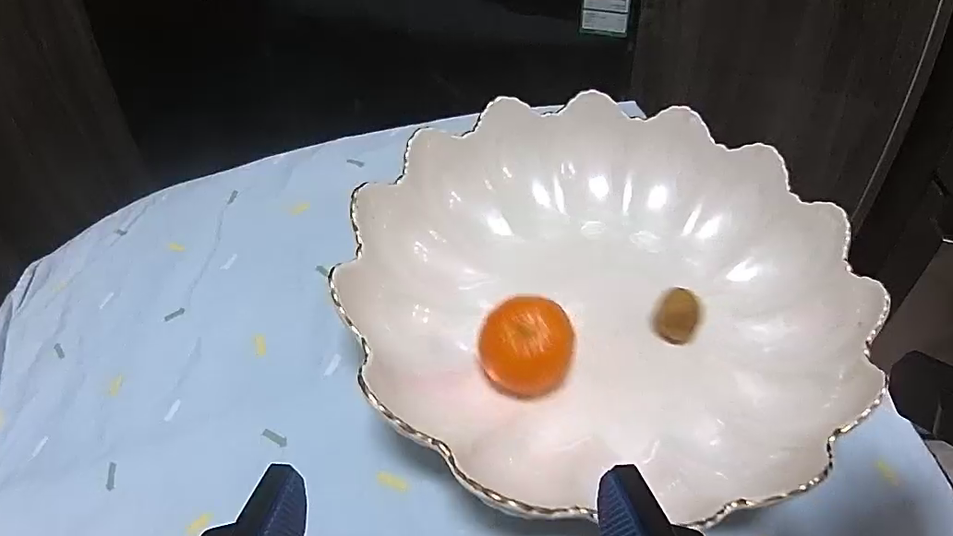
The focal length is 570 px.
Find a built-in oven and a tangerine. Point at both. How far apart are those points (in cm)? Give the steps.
Built-in oven: at (301, 4), depth ≈ 47.1 cm
Tangerine: at (527, 340), depth ≈ 26.5 cm
Gap across the image ≈ 36.7 cm
Depth gap = 47.1 - 26.5 = 20.6 cm
Distance = sqrt(gap across the image^2 + depth gap^2) = sqrt(36.7^2 + 20.6^2) = 42.1 cm
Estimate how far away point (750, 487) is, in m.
0.205
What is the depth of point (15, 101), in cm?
44.6
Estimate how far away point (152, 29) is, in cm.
49.4
